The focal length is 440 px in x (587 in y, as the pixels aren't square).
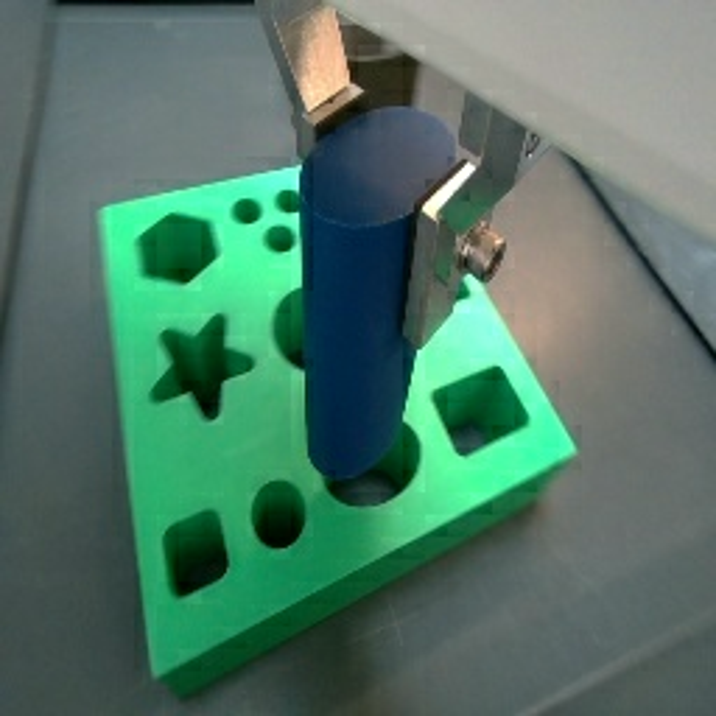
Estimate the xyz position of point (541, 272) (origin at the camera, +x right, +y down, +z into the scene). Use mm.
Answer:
(172, -60, 393)

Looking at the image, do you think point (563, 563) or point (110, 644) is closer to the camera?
point (110, 644)

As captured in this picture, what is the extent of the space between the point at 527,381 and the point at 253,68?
41.0 cm

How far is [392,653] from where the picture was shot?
236 mm

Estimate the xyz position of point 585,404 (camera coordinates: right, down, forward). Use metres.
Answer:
(0.179, 0.024, 0.330)

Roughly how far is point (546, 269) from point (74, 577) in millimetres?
395

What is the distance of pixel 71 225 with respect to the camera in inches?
13.93

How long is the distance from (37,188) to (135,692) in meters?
0.322

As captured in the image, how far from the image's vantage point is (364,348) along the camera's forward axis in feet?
0.460

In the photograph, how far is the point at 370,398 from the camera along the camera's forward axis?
15.6cm

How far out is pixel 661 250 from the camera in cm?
40.9

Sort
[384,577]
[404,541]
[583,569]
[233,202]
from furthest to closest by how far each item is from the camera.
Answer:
1. [233,202]
2. [583,569]
3. [384,577]
4. [404,541]

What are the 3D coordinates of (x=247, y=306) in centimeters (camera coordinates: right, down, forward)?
(-6.3, -2.5, 27.0)

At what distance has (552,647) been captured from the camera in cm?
24.7

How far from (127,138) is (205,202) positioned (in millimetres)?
170

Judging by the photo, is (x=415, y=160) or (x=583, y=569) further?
(x=583, y=569)

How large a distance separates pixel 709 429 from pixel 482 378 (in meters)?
0.203

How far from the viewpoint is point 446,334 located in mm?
279

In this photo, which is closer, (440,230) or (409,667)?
(440,230)

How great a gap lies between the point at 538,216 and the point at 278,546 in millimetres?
345

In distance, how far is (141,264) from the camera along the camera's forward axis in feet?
0.922

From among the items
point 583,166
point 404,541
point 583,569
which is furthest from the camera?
point 583,166

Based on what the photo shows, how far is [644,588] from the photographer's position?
269 mm
